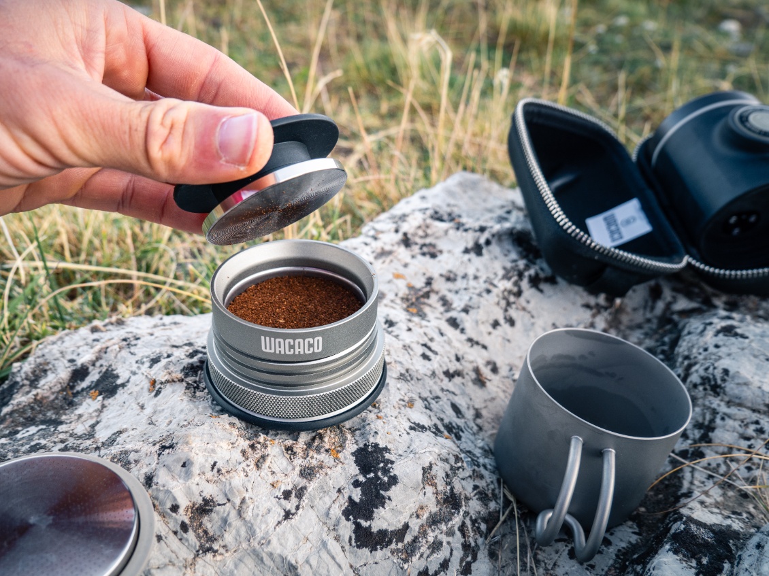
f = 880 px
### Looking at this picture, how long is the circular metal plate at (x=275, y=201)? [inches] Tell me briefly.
Maybe 2.3 inches.

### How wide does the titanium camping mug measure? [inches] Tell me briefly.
2.7 inches or so.

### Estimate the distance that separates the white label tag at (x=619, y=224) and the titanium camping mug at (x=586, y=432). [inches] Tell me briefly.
Straight line: 8.4 inches.

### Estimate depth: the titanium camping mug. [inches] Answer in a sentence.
It's about 13.4 inches away.

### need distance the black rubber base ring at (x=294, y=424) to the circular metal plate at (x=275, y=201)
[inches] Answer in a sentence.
The distance is about 3.5 inches.

